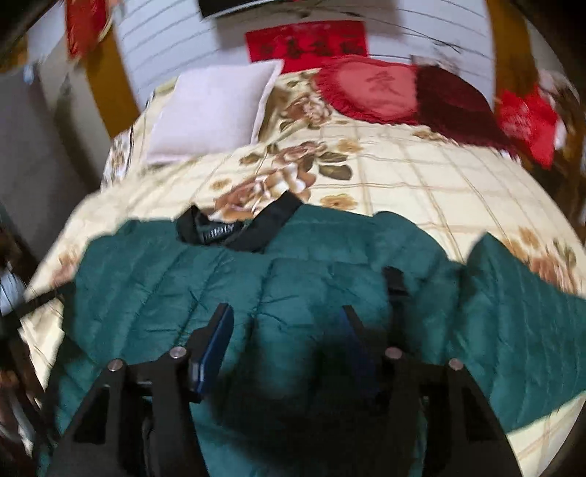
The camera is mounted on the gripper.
Looking at this photo, what's the depth of the spot at pixel column 340, row 301?
approximately 5.9 inches
Looking at this photo, what's the depth of the spot at pixel column 107, row 299?
approximately 7.0 inches
Looking at this photo, what's the depth of the spot at pixel column 459, row 234?
approximately 8.6 inches
Looking at this photo, what's the depth of the spot at pixel column 386, row 252?
approximately 7.1 inches
